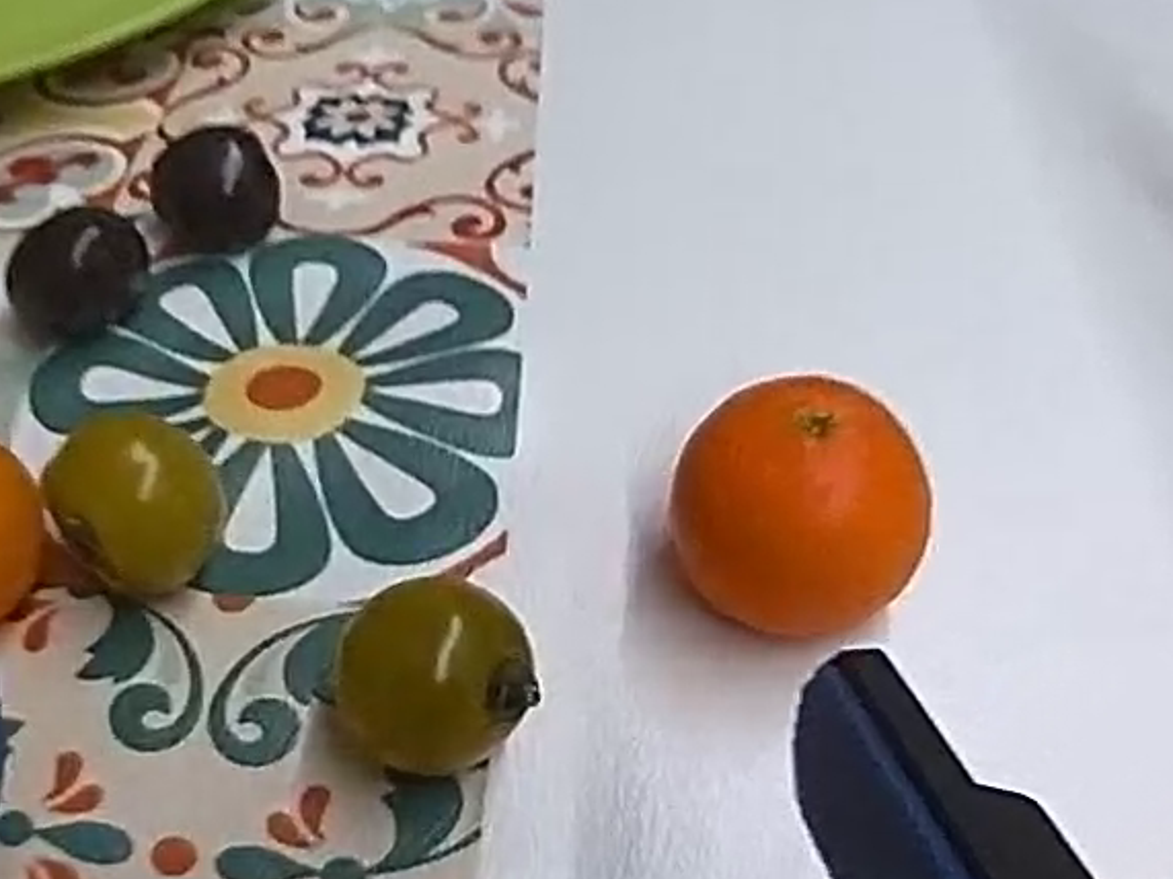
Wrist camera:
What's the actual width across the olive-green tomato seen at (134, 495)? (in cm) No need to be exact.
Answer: That'd be about 3 centimetres.
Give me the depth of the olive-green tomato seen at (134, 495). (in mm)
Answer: Approximately 189 millimetres.
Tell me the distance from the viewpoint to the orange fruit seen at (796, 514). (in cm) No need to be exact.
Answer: I'd say 17 centimetres.
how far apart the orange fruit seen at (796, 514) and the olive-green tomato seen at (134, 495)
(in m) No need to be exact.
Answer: Estimated: 0.10 metres.
